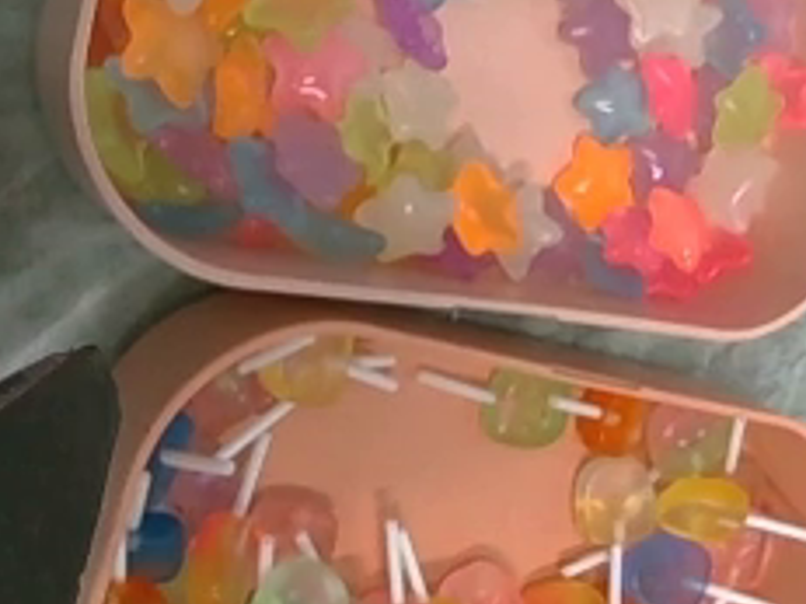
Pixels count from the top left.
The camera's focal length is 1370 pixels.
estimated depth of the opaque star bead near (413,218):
0.288 m.
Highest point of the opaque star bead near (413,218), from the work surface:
0.024 m.
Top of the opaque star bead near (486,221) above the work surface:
0.023 m.
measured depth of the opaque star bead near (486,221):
0.299 m.
